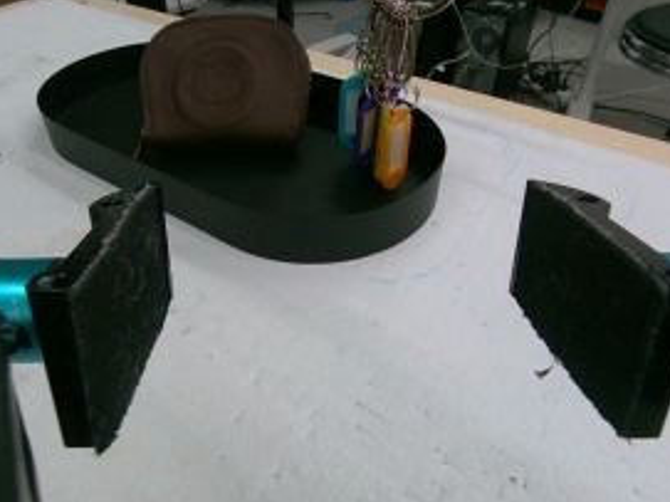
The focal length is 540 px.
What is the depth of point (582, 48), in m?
2.141
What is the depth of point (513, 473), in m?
0.190
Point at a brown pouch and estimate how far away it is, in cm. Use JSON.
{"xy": [223, 68], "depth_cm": 33.8}
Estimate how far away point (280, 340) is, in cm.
23.9
